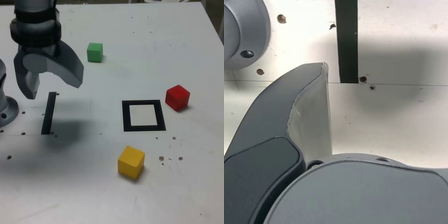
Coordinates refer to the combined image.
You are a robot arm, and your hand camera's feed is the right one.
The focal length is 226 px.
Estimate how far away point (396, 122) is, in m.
0.269
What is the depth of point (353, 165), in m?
0.060
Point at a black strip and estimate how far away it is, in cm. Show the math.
Pixel: (348, 16)
Edge pixels: (336, 15), (357, 14)
Size in pixels = sqrt((357 - 336)**2 + (15 - 14)**2) = 21 px
Actual size ~ 1.9 cm
Depth = focal length * actual size / size in pixels = 226 * 1.9 / 21 = 20.4 cm
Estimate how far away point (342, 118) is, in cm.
27.9
